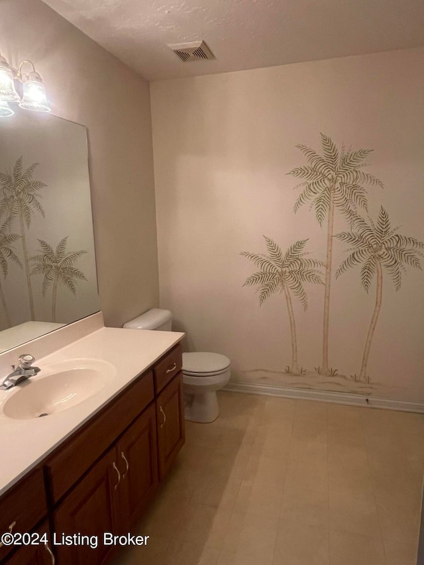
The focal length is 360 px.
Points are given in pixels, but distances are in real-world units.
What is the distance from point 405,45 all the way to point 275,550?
2.92 m

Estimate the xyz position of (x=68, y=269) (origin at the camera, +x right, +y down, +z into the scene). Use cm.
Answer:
(-78, -7, 196)

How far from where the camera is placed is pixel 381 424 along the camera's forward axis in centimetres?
258

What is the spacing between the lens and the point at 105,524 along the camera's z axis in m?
1.38

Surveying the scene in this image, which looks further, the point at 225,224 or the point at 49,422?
the point at 225,224

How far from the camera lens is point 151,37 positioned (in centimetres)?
209

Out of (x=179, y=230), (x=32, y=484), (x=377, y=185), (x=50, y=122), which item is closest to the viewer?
(x=32, y=484)

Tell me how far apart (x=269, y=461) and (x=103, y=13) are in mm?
2638

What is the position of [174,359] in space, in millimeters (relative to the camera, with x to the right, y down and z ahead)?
(-202, 414, 1952)

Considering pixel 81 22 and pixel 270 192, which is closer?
pixel 81 22

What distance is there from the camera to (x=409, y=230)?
2.51 meters

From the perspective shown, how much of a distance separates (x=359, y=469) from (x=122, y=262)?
1961 millimetres

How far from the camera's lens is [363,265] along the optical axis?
2629 mm

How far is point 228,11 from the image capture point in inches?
72.5

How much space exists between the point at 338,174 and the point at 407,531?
212 centimetres

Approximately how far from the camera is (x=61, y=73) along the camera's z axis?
1843mm

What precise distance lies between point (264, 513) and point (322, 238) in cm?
180

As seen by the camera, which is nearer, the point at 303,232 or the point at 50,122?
the point at 50,122

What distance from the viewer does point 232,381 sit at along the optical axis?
3084 mm

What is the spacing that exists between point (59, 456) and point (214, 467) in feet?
4.25

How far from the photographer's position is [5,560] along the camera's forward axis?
937 millimetres

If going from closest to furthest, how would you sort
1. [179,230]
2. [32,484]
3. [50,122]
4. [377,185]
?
[32,484], [50,122], [377,185], [179,230]

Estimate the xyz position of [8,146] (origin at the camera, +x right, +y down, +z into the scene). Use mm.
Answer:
(-868, -583, 1549)
